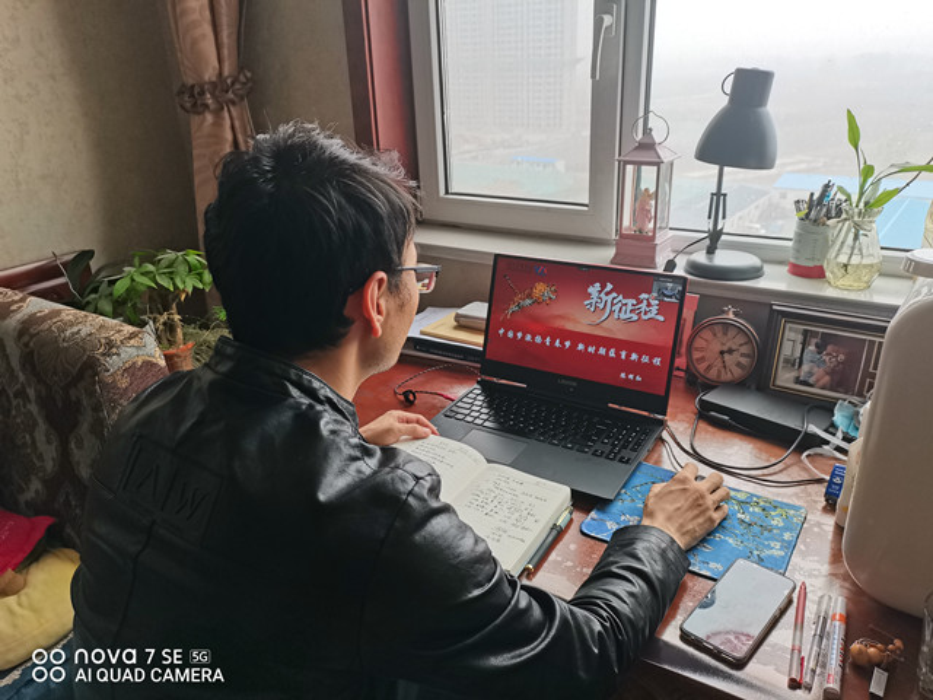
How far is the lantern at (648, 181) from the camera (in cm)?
139.1
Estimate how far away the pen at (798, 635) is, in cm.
76.4
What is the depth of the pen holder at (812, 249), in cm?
130.1
